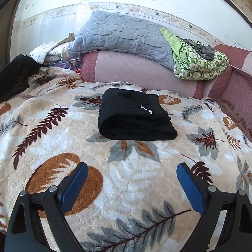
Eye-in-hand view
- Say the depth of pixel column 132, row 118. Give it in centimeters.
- 25.2 cm
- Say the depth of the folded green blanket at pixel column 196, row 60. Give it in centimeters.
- 46.7 cm
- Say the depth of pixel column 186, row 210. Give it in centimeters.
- 13.7 cm
